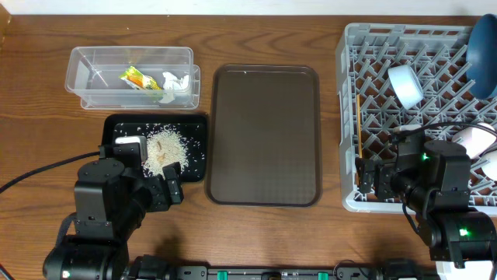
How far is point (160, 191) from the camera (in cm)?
56.2
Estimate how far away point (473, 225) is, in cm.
46.3
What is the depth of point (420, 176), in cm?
53.6
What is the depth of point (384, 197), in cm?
63.6
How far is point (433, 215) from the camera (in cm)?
49.0
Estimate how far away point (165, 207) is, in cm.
57.4
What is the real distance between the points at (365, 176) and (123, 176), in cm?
41.5
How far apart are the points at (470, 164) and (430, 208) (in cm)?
8.2
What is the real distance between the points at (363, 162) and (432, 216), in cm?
16.3
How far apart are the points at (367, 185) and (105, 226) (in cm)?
44.6
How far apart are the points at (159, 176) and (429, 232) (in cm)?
39.6
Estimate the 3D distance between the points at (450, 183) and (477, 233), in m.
0.072
